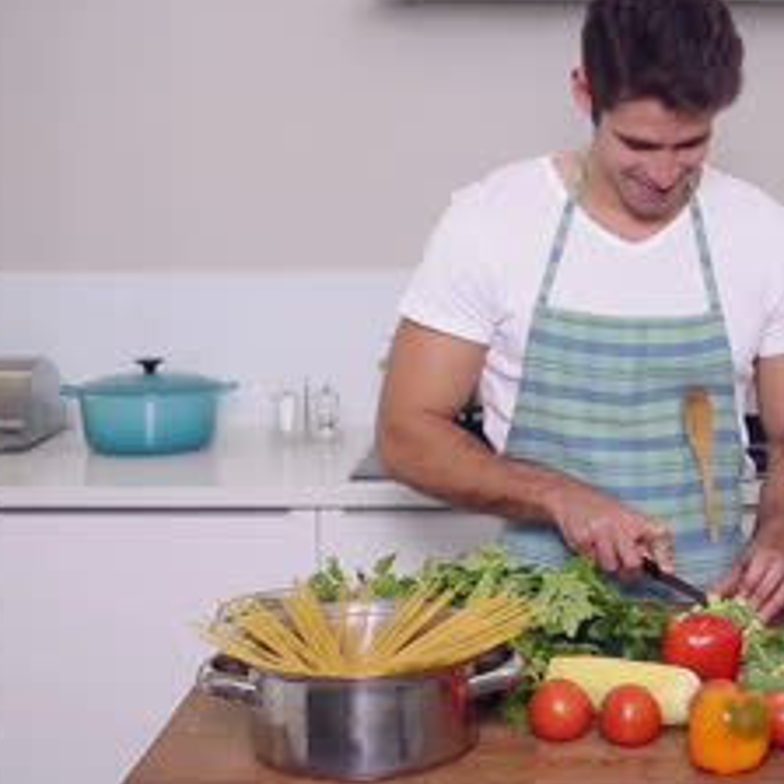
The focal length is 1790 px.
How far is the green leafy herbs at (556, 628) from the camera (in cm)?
184.3
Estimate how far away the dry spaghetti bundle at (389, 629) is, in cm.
165.0
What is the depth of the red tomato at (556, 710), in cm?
165.9
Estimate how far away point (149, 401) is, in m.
3.129
